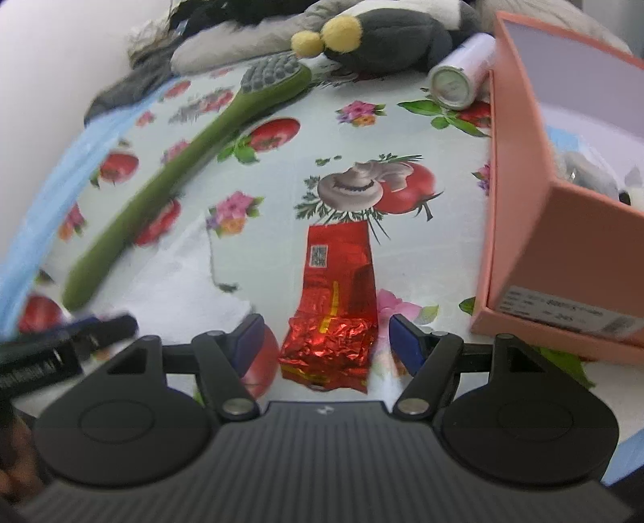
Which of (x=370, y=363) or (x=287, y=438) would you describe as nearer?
(x=287, y=438)

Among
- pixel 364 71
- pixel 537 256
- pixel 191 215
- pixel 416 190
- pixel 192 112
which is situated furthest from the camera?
pixel 192 112

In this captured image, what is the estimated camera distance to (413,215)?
0.226 meters

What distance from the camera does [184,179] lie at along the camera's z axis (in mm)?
317

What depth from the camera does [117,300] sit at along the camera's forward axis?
0.234 meters

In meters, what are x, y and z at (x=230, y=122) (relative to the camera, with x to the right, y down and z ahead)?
(-0.121, -0.161, 0.338)

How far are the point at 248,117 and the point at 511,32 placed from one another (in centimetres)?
35.4

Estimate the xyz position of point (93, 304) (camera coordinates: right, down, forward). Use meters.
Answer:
(-0.242, 0.057, 0.237)

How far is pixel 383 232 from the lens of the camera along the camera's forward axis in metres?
0.223

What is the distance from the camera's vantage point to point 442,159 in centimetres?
25.8

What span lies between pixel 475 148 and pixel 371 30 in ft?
0.602

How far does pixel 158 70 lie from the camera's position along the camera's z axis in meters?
0.612

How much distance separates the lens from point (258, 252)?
23.5 cm

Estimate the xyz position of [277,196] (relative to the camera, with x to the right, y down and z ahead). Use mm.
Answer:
(-45, -49, 268)

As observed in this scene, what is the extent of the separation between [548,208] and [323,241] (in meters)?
0.135

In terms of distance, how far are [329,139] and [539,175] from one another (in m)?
0.249

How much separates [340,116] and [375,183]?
0.123 metres

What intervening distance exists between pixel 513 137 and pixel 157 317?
0.934 ft

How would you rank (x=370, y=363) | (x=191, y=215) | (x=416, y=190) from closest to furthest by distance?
(x=370, y=363) → (x=416, y=190) → (x=191, y=215)

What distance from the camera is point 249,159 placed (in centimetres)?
31.2

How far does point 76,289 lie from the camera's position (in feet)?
0.746

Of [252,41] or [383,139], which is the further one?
[252,41]
